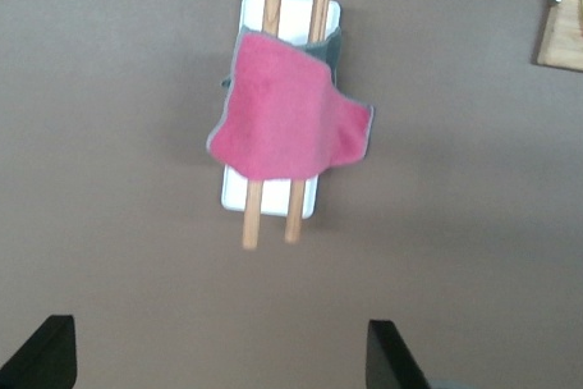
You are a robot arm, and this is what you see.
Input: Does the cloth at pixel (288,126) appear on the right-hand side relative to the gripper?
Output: Yes.
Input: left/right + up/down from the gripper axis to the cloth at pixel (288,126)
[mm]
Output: Right 41 mm, up 68 mm.
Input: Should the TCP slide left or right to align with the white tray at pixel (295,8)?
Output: Right.
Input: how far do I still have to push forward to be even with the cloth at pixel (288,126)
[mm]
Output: 289 mm.
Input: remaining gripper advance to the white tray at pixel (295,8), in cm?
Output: 38.8 cm.
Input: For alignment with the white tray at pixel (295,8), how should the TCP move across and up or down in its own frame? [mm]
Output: Right 56 mm, up 193 mm.
